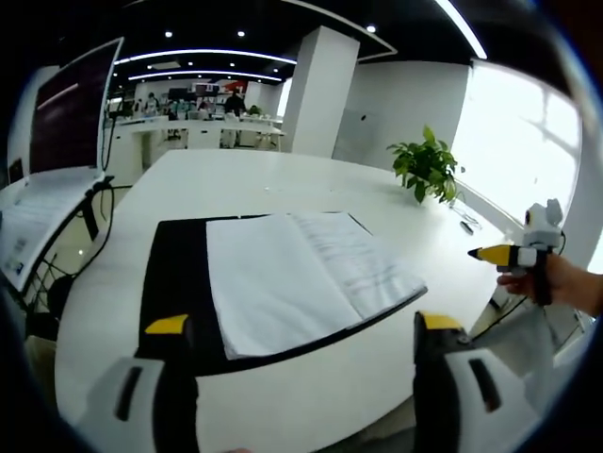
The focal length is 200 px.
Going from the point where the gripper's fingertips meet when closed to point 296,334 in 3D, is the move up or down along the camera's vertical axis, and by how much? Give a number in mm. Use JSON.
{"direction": "down", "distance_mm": 77}

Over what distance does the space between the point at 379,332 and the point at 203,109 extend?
4988mm

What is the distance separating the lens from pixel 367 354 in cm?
21.3

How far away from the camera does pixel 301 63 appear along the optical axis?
7.716ft

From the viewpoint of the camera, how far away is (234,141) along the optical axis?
4152 mm

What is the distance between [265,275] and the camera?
0.30 metres

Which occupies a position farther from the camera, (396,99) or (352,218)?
(396,99)

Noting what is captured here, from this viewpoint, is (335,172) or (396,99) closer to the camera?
(335,172)

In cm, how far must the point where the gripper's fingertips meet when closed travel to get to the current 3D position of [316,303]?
16.2

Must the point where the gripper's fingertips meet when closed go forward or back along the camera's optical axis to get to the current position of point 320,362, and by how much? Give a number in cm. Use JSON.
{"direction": "forward", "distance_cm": 8.1}

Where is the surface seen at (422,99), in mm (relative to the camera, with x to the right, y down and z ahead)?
(1761, -1868, 2093)

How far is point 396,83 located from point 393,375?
3.71 metres

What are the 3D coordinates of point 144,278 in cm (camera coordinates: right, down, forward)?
(-24.5, 8.1, 22.6)

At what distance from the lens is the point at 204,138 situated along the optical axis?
1944 mm

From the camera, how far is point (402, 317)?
27.5 centimetres

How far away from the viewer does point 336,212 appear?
21.20 inches

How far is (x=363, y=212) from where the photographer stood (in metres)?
0.60

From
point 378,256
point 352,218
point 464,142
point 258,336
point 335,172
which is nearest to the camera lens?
point 258,336

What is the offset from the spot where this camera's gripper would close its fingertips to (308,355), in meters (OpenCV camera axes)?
(0.003, 0.097, 0.088)

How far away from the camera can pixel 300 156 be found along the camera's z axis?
1135 millimetres

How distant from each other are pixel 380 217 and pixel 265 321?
1.619 ft

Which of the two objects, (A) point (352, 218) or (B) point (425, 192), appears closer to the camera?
(A) point (352, 218)

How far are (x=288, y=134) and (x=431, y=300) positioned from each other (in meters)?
2.99

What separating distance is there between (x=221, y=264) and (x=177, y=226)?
0.506 feet

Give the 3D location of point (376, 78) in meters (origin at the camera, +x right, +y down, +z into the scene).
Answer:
(1.360, -2.743, 2.762)

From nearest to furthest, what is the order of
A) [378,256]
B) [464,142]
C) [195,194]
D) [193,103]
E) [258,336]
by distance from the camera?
1. [258,336]
2. [378,256]
3. [195,194]
4. [464,142]
5. [193,103]

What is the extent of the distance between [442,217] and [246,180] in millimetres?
900
